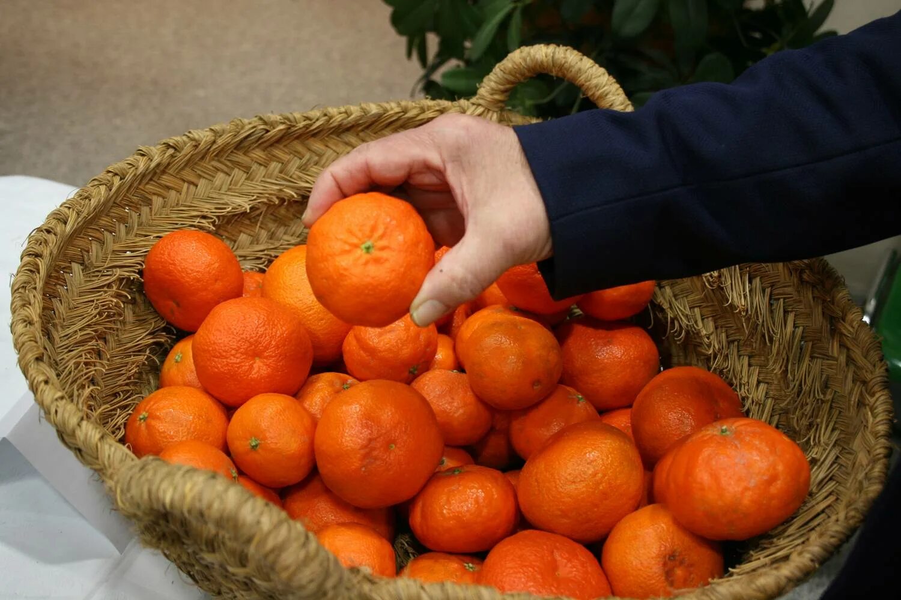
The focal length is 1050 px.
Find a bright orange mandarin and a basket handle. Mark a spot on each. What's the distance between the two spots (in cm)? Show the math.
Bright orange mandarin: at (735, 479), depth: about 50.0 cm
Basket handle: at (549, 66), depth: about 69.3 cm
Gap across the image: about 25.0 cm
Depth gap = 69.3 - 50.0 = 19.3 cm
Total distance = sqrt(gap across the image^2 + depth gap^2) = sqrt(25.0^2 + 19.3^2) = 31.6 cm
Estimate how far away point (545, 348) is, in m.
0.593
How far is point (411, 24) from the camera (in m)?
0.851
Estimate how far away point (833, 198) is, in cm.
49.3
